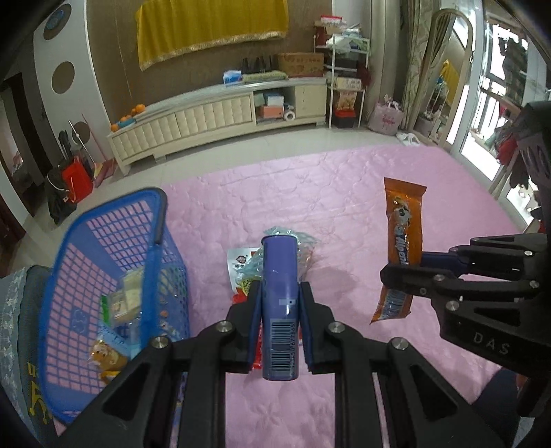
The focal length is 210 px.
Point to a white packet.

(238, 262)

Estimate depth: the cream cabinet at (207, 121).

Around 1.280 metres.

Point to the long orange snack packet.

(404, 221)

